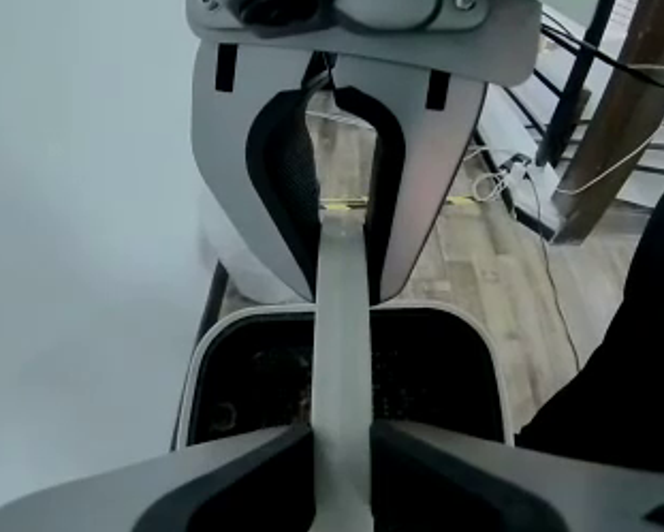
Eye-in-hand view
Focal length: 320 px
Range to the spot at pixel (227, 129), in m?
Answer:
0.095 m.
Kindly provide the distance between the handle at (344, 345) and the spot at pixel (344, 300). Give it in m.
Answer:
0.017 m.
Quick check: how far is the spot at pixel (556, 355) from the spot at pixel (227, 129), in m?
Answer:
1.170 m.
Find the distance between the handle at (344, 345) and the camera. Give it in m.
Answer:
0.117 m.
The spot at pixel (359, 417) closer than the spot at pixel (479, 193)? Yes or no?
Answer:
Yes.
